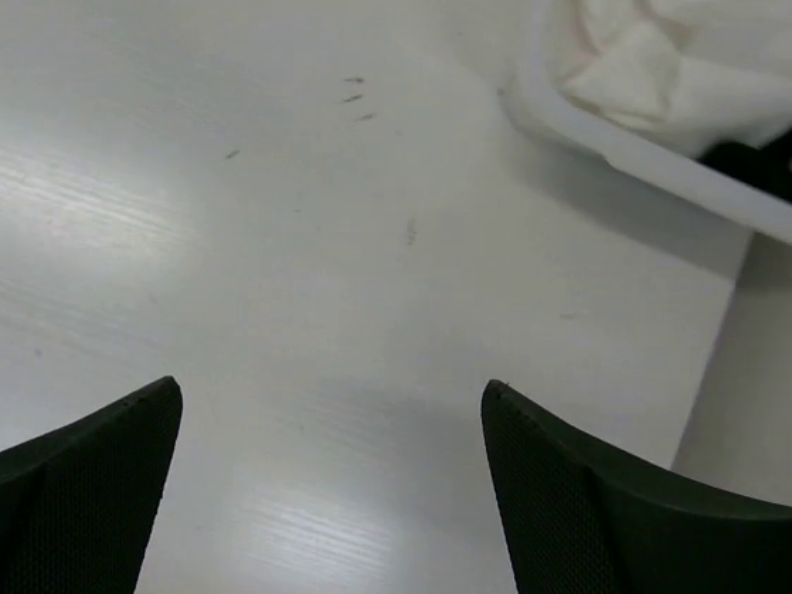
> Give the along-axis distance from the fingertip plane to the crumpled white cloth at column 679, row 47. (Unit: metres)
Something like 0.198 m.
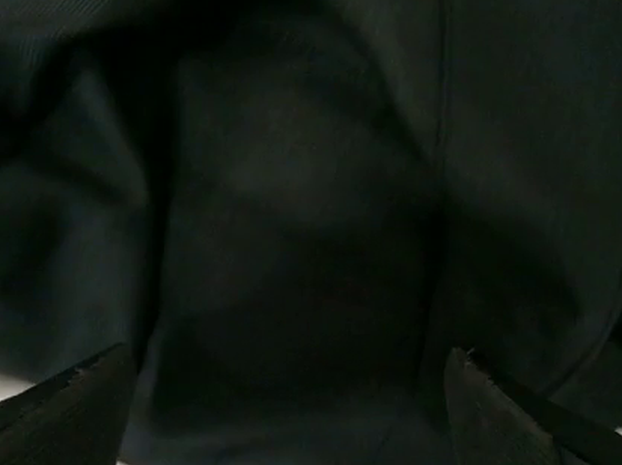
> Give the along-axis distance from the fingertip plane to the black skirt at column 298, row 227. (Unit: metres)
Something like 0.024 m.
